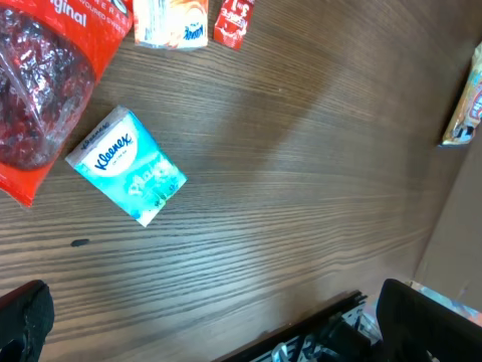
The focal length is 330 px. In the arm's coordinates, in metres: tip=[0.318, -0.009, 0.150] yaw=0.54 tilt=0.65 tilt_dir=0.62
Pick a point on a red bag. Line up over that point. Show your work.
Red bag: pixel (1, 60)
Going straight down, the gripper lands at: (72, 160)
Error right in the image ≈ -0.030 m
Error up in the image ≈ 0.061 m
Image right, in the arm's axes = (cos(yaw), sin(yaw)) = (cos(0.54), sin(0.54)) = (0.858, 0.514)
Image up, in the arm's axes = (-sin(yaw), cos(yaw)) = (-0.514, 0.858)
Move = error right × image right + error up × image up = -0.030 × (0.858, 0.514) + 0.061 × (-0.514, 0.858) = (-0.057, 0.037) m
Target = tip + move = (0.318, -0.009) + (-0.057, 0.037) = (0.261, 0.028) m
Length of the move = √((-0.057)² + 0.037²) = 0.068 m
Lined up before the move (within 0.02 m)? 0.068 ≥ 0.02, so no
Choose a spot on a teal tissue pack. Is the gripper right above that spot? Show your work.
Teal tissue pack: pixel (119, 160)
Going straight down, the gripper lands at: (72, 160)
Error right in the image ≈ 0.027 m
Error up in the image ≈ -0.002 m
Image right, in the arm's axes = (cos(yaw), sin(yaw)) = (cos(0.54), sin(0.54)) = (0.858, 0.514)
Image up, in the arm's axes = (-sin(yaw), cos(yaw)) = (-0.514, 0.858)
Move = error right × image right + error up × image up = 0.027 × (0.858, 0.514) + (-0.002) × (-0.514, 0.858) = (0.024, 0.012) m
Target = tip + move = (0.318, -0.009) + (0.024, 0.012) = (0.342, 0.003) m
Length of the move = √(0.024² + 0.012²) = 0.027 m
Lined up (within 0.02 m)? 0.027 ≥ 0.02, so no
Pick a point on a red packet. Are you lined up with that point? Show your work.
Red packet: pixel (233, 19)
Going straight down, the gripper lands at: (72, 160)
Error right in the image ≈ 0.140 m
Error up in the image ≈ 0.086 m
Image right, in the arm's axes = (cos(yaw), sin(yaw)) = (cos(0.54), sin(0.54)) = (0.858, 0.514)
Image up, in the arm's axes = (-sin(yaw), cos(yaw)) = (-0.514, 0.858)
Move = error right × image right + error up × image up = 0.140 × (0.858, 0.514) + 0.086 × (-0.514, 0.858) = (0.076, 0.146) m
Target = tip + move = (0.318, -0.009) + (0.076, 0.146) = (0.394, 0.137) m
Length of the move = √(0.076² + 0.146²) = 0.165 m
Lined up (within 0.02 m)? 0.165 ≥ 0.02, so no
